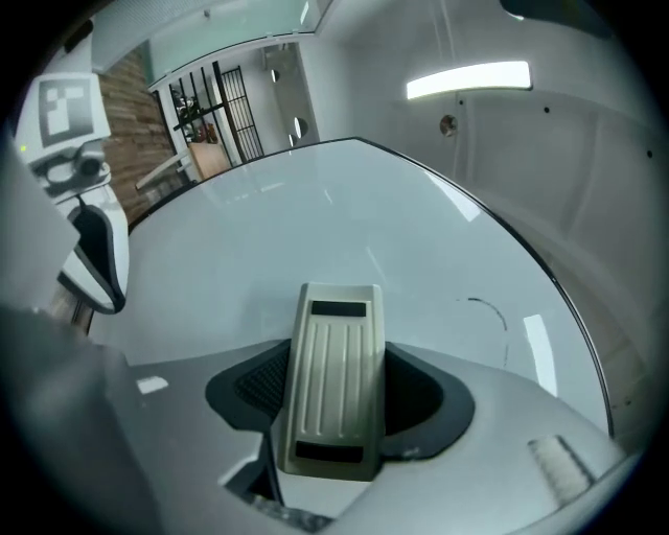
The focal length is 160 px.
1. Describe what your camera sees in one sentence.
A cream-coloured ribbed object with two dark strips sits between dark gripper fingers over a glossy white surface with a dark curved mark on it, and another white robot gripper is visible at the left.
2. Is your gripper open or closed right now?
It is partly open, with its fingers on either side of a cream ribbed object.
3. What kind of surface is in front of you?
A glossy white surface with dark edges
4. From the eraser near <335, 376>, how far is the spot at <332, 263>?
9.8 cm.
